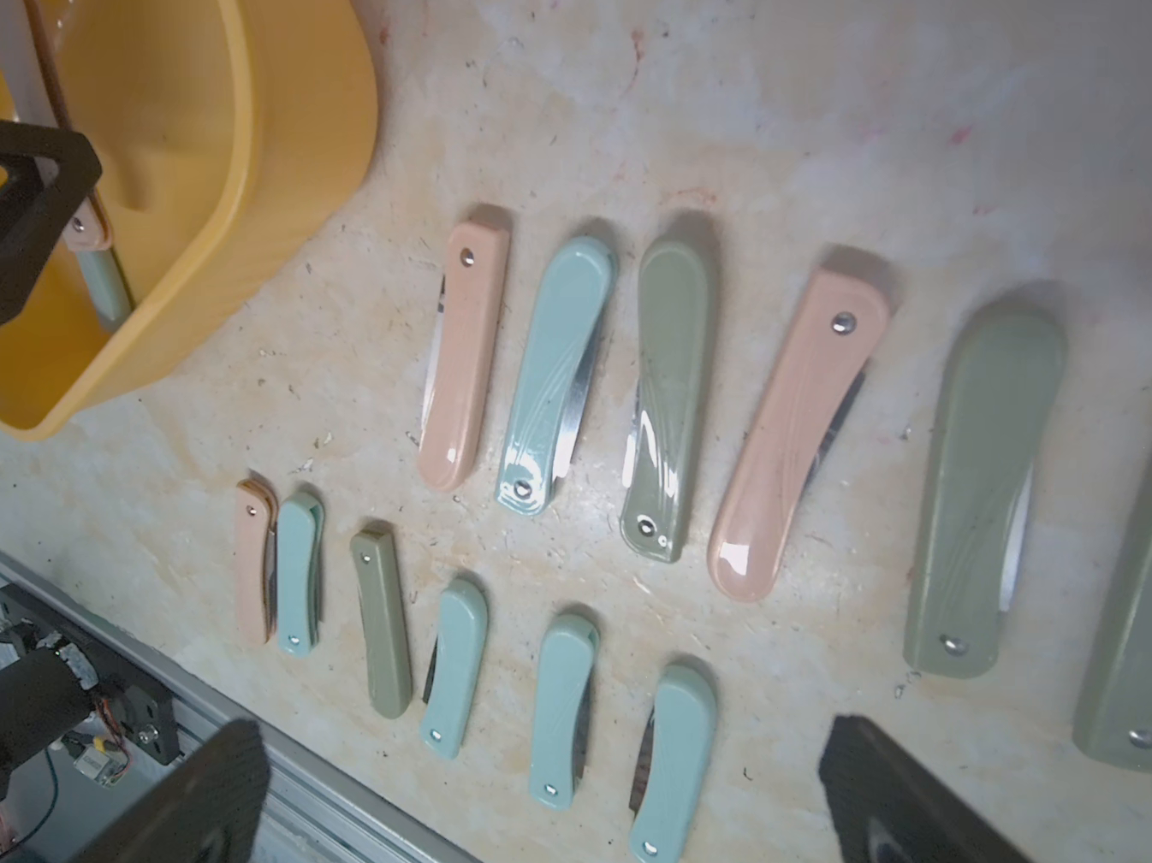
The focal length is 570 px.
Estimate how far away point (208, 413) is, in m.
0.30
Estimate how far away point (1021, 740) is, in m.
0.17
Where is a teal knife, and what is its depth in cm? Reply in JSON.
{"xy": [558, 362], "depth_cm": 19.2}
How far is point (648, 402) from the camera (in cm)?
18.2
